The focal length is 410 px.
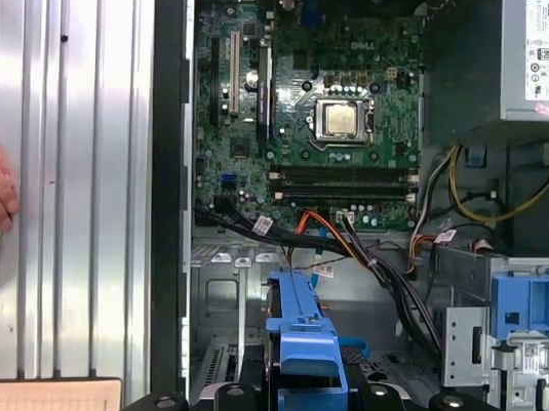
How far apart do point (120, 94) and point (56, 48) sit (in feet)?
0.293

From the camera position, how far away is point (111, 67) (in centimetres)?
45.9

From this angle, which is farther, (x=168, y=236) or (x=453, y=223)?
(x=453, y=223)

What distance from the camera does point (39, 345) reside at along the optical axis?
0.456 meters

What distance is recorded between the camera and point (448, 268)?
1.223ft

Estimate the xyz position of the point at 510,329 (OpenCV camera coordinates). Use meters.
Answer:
(0.174, 0.092, 0.297)

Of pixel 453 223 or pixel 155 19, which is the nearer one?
pixel 155 19

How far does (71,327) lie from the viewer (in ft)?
1.499

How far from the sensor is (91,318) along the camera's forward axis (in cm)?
45.8

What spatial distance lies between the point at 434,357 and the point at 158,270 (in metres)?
0.235

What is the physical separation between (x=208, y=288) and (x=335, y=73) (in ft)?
0.907

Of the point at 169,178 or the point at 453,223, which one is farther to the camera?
the point at 453,223

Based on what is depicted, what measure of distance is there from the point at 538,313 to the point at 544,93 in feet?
0.550

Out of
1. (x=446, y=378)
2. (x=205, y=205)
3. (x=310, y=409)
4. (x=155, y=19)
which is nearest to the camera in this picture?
(x=310, y=409)

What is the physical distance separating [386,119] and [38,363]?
18.86 inches

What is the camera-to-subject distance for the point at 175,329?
0.286m

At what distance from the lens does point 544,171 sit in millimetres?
397

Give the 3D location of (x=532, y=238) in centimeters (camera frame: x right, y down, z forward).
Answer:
(26.2, 3.3, 40.9)

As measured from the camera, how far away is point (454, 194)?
42.4 centimetres

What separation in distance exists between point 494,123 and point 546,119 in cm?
3.6

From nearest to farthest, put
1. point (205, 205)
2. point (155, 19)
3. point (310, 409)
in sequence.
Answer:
point (310, 409) → point (155, 19) → point (205, 205)

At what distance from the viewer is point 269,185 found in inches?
17.36

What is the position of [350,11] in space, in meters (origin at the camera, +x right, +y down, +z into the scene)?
(0.074, -0.189, 0.395)
